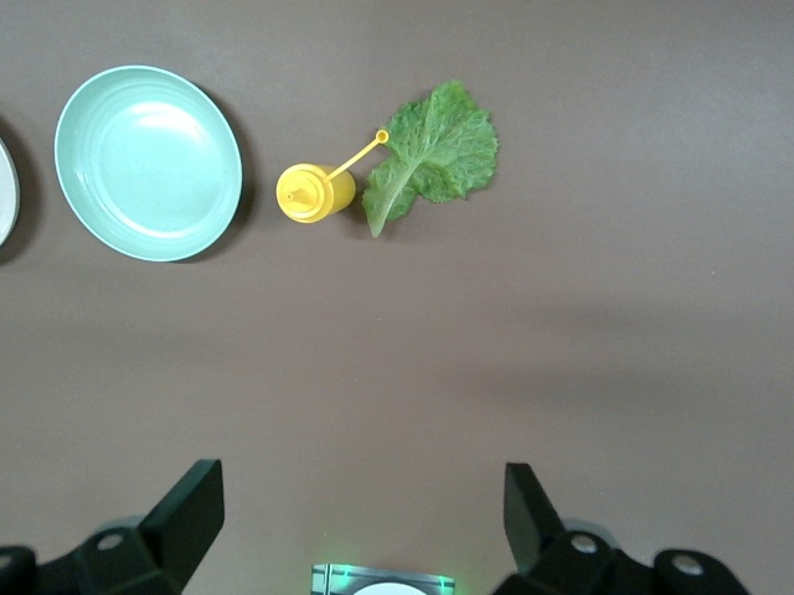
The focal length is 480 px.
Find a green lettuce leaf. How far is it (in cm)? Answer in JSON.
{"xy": [441, 156], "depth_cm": 49.4}
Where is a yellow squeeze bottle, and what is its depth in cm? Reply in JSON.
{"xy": [315, 191], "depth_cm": 37.8}
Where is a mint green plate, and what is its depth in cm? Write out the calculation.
Pixel: (149, 161)
Endpoints: (76, 91), (220, 234)
Span in pixels = sqrt((220 - 76)**2 + (234 - 91)**2) = 203 px
Real span ~ 19.9 cm
Distance = focal length * real span / span in pixels = 480 * 19.9 / 203 = 47.1 cm
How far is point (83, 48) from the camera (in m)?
0.497
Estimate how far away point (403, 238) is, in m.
0.539
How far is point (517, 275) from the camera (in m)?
0.545
